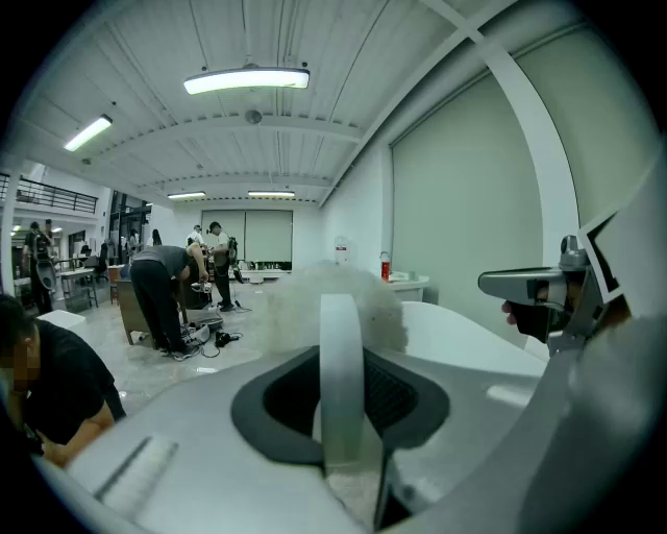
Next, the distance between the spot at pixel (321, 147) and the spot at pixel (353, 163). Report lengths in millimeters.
Approximately 653 millimeters.
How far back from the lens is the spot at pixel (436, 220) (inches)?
Approximately 48 inches.
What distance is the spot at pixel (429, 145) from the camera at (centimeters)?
Approximately 115 centimeters.
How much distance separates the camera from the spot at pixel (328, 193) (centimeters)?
Approximately 385 centimeters.
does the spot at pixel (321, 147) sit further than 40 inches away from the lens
Yes.
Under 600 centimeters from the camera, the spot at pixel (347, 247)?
Yes.
